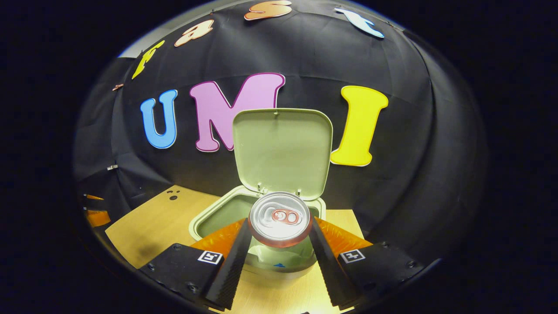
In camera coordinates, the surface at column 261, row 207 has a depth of 125 mm.
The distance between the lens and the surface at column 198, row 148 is 495 mm.
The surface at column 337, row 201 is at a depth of 537 mm.
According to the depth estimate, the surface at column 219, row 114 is 414 mm from the camera.
